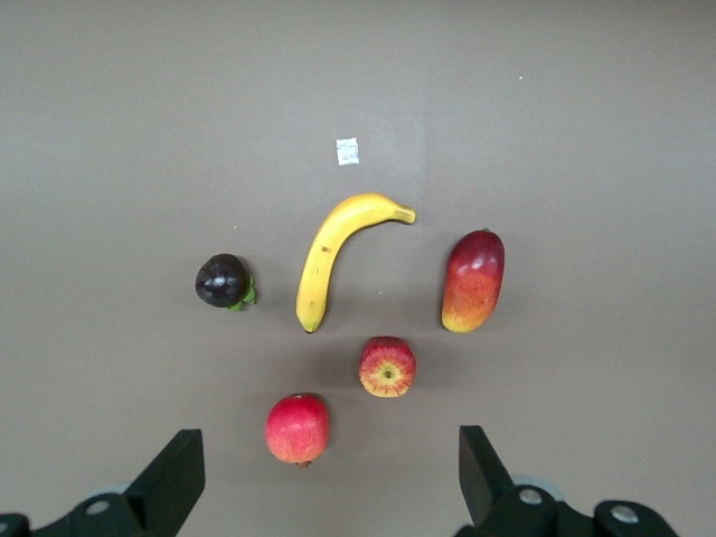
How far am I from the fruits at x=299, y=430, measured at the fingertips? (in centimetres) Format: JSON
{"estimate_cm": 35.8}
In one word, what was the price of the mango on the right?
Unknowable
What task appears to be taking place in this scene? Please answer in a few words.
Possibly picking up produce with a gripper
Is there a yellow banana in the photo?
Yes, there is a yellow banana.
Need depth of the banana at x=336, y=251 from the camera. (in centimetres) Format: JSON
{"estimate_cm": 49.9}
In the tool frame, what's the up/down move from the current aim to the banana at x=336, y=251? (in centimetres) Format: JSON Use signs: + is down.
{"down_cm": -5.8}
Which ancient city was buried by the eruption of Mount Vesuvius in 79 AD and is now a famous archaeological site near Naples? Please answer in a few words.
The city of Pompeii
